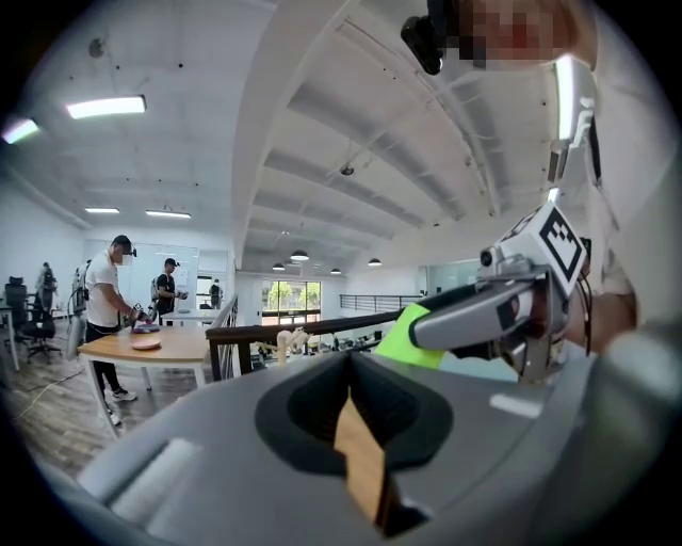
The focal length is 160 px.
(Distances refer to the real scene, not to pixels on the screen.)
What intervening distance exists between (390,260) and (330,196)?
360.4cm

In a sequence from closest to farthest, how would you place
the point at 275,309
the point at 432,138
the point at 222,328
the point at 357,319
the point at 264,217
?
the point at 222,328
the point at 357,319
the point at 432,138
the point at 264,217
the point at 275,309

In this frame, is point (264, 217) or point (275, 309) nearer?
point (264, 217)

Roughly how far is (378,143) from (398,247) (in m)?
4.48

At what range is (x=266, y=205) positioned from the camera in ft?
13.10

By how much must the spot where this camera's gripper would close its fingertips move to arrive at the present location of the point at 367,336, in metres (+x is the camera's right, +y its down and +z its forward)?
(1.118, 3.399, 8.089)

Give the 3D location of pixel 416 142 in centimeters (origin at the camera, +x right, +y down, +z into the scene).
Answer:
(122.9, -227.8, 223.6)

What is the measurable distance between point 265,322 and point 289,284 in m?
1.91

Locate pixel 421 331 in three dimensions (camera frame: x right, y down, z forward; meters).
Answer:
(0.054, 0.043, 0.105)

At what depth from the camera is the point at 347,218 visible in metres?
5.45

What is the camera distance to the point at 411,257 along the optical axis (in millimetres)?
5988

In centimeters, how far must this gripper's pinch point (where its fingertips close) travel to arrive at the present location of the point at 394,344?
3.4

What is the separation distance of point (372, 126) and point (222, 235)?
4.90m

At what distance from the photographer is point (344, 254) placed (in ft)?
24.83

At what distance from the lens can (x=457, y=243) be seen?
489.3 centimetres

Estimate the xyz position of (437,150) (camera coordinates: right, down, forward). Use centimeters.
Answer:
(169.8, -225.5, 233.0)

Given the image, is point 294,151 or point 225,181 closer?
point 294,151

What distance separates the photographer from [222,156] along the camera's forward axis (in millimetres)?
2273

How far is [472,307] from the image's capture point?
0.09 meters

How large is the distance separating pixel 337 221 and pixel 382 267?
2760 millimetres

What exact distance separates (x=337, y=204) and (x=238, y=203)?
347.9 cm

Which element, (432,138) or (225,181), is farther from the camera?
(225,181)

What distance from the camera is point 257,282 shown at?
6331mm

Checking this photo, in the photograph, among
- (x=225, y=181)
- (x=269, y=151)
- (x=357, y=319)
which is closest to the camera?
(x=357, y=319)

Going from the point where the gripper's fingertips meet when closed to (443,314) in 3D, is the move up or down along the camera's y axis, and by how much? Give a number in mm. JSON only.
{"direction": "up", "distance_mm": 24}

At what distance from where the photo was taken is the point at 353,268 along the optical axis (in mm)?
7344

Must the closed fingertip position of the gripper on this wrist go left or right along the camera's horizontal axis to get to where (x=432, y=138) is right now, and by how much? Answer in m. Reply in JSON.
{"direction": "right", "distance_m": 1.454}
